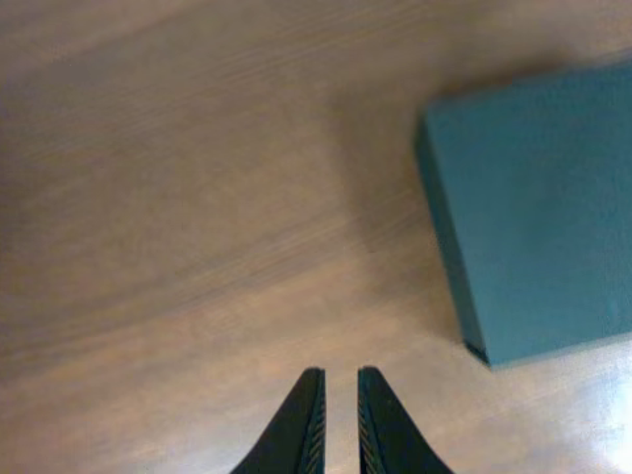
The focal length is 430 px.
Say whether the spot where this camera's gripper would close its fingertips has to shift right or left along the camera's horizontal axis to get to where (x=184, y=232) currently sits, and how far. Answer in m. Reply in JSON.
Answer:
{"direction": "left", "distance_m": 0.122}

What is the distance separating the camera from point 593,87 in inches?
10.77

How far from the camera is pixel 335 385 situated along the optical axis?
0.362m

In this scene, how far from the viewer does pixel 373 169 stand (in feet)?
1.224

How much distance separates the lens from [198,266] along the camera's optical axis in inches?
15.23

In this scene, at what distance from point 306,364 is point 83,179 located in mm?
265

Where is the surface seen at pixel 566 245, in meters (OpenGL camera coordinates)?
(0.164, -0.006, -0.267)

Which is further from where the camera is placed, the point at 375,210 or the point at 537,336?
the point at 375,210

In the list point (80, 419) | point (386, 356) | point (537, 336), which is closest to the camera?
point (537, 336)

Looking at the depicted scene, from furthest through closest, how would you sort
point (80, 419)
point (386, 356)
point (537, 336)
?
point (80, 419) > point (386, 356) > point (537, 336)

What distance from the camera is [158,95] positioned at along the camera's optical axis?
406mm

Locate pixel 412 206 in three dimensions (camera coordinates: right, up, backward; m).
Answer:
(0.084, 0.027, -0.366)

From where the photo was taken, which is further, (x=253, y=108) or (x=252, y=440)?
(x=253, y=108)

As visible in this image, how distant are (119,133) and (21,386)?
24.5 cm

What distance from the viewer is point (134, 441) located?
0.381 meters

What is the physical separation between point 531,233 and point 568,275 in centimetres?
3.6

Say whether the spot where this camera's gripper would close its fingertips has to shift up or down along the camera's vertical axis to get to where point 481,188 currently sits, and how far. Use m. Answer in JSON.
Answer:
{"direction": "up", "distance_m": 0.066}

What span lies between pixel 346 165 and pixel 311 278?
4.09 inches

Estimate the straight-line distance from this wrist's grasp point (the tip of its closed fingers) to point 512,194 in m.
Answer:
0.228

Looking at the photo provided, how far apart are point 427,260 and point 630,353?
182mm

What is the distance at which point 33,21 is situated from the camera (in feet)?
1.410

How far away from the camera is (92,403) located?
389 mm

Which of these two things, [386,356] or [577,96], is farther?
[386,356]

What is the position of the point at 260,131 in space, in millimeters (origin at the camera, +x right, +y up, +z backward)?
(-50, 96, -390)

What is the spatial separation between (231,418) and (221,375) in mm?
37

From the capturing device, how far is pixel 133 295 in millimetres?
393

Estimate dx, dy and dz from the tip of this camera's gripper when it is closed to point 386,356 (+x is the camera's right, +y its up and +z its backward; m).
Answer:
(0.054, -0.067, -0.263)
